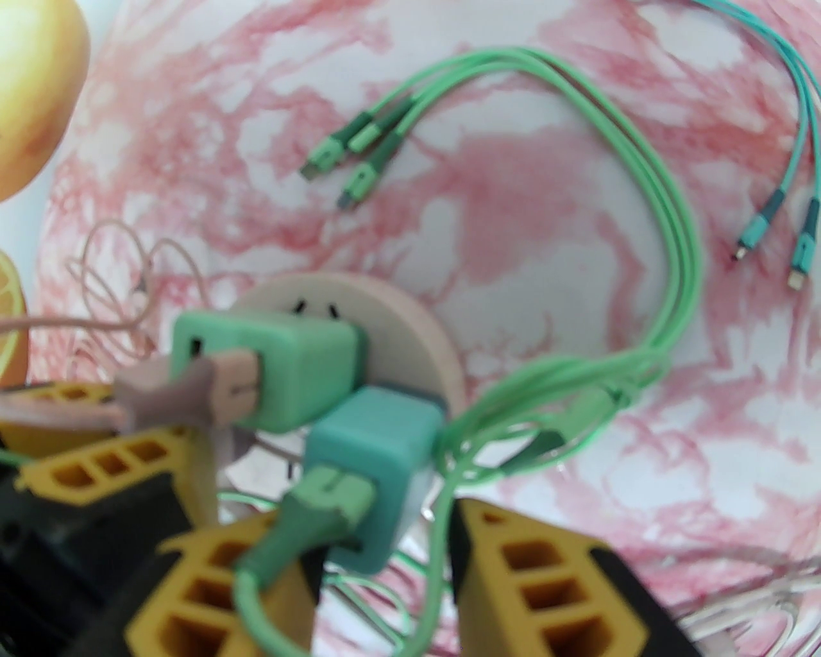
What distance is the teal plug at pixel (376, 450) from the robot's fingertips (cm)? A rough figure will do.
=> From the end effector fingertips to the teal plug at pixel (376, 450) it is 2 cm.
